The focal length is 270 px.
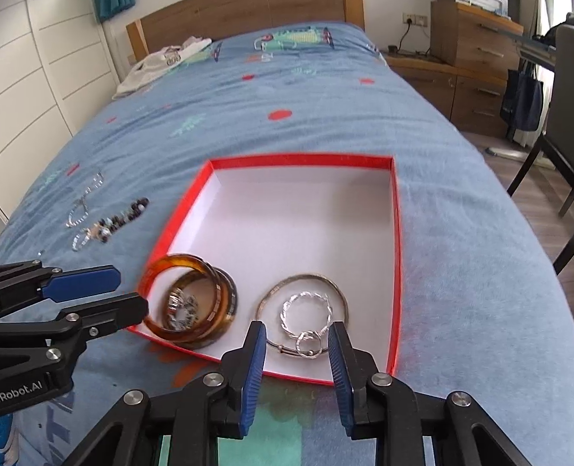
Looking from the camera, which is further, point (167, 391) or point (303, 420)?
point (167, 391)

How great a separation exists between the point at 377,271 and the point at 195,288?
15.6 cm

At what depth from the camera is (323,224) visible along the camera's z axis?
247 millimetres

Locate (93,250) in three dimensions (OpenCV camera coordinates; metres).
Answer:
(-0.255, 0.015, 0.283)

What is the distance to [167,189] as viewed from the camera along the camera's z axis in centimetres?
33.8

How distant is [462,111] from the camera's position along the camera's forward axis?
4.065 ft

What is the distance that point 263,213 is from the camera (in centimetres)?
27.1

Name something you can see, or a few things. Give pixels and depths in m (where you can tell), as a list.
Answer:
- wooden headboard (247, 4)
- blue patterned quilt (463, 234): 0.213 m
- thin rose-gold wire bangle (303, 307)

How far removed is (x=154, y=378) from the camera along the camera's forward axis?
0.571 ft

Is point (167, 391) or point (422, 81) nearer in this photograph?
point (167, 391)

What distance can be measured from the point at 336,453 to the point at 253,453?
0.175 ft

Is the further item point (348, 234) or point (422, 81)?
point (422, 81)

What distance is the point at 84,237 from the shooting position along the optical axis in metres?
0.308

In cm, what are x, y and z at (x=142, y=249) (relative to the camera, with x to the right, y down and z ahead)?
(-16.1, 1.5, 26.6)

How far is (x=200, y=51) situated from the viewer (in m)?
1.153

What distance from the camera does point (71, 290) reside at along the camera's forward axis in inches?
4.99

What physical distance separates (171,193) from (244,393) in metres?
0.309

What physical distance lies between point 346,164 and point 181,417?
0.248 m
